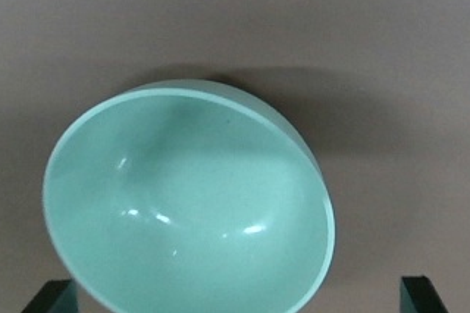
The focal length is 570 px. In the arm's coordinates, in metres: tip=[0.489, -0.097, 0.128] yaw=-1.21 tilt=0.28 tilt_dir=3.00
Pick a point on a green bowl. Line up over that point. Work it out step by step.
Green bowl: pixel (190, 212)
Spot straight below the gripper: (285, 124)
Gap right in the image: about -0.054 m
Gap up in the image: about -0.062 m
Image right, in the arm's axes = (cos(yaw), sin(yaw)) = (cos(-1.21), sin(-1.21)) = (0.353, -0.936)
Image up, in the arm's axes = (-sin(yaw), cos(yaw)) = (0.936, 0.353)
Move = gap right * image right + gap up * image up = -0.054 * (0.353, -0.936) + (-0.062) * (0.936, 0.353) = (-0.077, 0.029) m
New position = tip + move = (0.489, -0.097) + (-0.077, 0.029) = (0.412, -0.068) m
Distance to move = sqrt((-0.077)^2 + 0.029^2) = 0.082 m
Lined up to begin with (within 0.02 m)? 0.082 >= 0.02, so no
